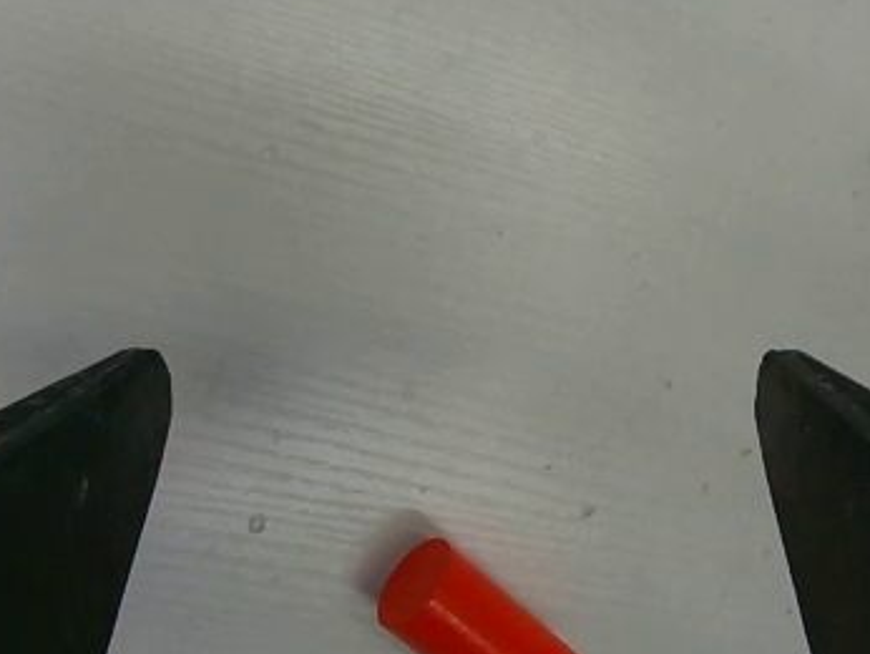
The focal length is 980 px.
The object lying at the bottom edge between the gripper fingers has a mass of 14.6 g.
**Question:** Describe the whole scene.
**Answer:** A pale, whitish surface with faint lines and a few small specks fills most of the view. A red cylinder lies on it near the bottom, partly out of frame. Two black gripper fingers are spread apart at the left and right sides.

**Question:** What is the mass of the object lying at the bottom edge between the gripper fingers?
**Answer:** Its mass is 14.6 g.

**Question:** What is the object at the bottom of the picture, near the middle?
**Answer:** It is a bright red cylinder, partly cut off by the bottom edge.

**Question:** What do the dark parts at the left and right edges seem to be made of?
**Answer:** They seem to be made of dark plastic or rubber.

